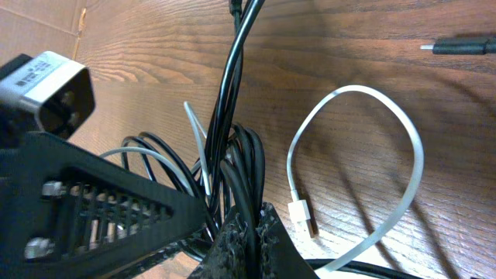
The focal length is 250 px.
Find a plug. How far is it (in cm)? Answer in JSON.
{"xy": [298, 206], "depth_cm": 17.8}
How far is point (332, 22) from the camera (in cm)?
18.1
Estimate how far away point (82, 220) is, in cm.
9.8
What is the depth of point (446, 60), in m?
0.132
